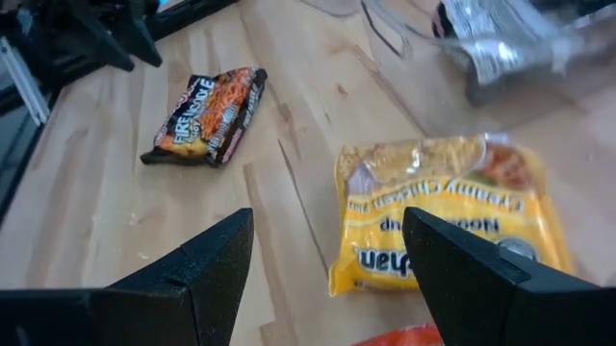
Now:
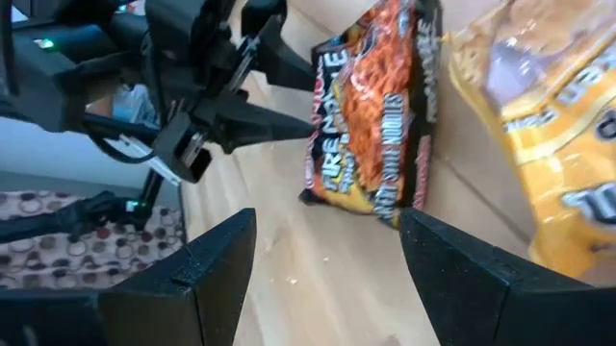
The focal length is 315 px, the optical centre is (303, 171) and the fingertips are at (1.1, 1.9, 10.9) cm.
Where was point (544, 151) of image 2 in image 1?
[357, 224]
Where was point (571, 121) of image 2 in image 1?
[372, 216]
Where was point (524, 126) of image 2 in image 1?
[354, 209]
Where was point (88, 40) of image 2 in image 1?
out of view
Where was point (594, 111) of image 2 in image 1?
[382, 216]
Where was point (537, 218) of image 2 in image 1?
[340, 253]
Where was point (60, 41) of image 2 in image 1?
out of view
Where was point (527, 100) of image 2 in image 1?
[361, 197]
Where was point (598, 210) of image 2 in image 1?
[364, 259]
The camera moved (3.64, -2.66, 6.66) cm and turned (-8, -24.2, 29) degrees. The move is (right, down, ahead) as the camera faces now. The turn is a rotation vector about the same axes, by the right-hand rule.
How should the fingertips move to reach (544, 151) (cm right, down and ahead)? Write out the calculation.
Same point in image 1: (357, 224)
Lens distortion: small
With the camera's turn undone = (357, 224) rotated by (8, 24.2, -29) degrees = (520, 110)
Shift in y = 110 - 151 = -41 px
Pixels from centre = 110 - 171 = -61 px
Depth = (focal length · move down - pixels from centre · move ahead) / shift = (315 · (-2.66) - (-61) · 6.66) / (-41) = (-837.9 - (-406.26)) / (-41) = -431.64 / (-41) = 10.5 cm
Right of the camera = (x - centre x) · depth / focal length = (544 - 303) · 10.5 / 315 = 8.0 cm
Down from the camera = (y - centre y) · depth / focal length = (151 - 171) · 10.5 / 315 = -0.7 cm
Offset = (right, down, depth) - fingertips = (8.0, -0.7, 10.5) - (1.1, 1.9, 10.9) = (6.9, -2.6, -0.4) cm
Between the fingers? no
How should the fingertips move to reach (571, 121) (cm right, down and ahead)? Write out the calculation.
Same point in image 1: (372, 216)
Lens distortion: small
With the camera's turn undone = (372, 216) rotated by (8, 24.2, -29) degrees = (535, 92)
Shift in x = 535 - 571 = -36 px
Pixels from centre = 535 - 303 = 232 px
Depth = (focal length · move right - pixels from centre · move ahead) / shift = (315 · 3.64 - 232 · 6.66) / (-36) = (1146.6 - 1545.12) / (-36) = -398.52 / (-36) = 11.1 cm
Right of the camera ≈ 9.6 cm
Down from the camera ≈ -1.8 cm
Offset = (right, down, depth) - fingertips = (9.6, -1.8, 11.1) - (1.1, 1.9, 10.9) = (8.5, -3.7, 0.2) cm
Between the fingers? no
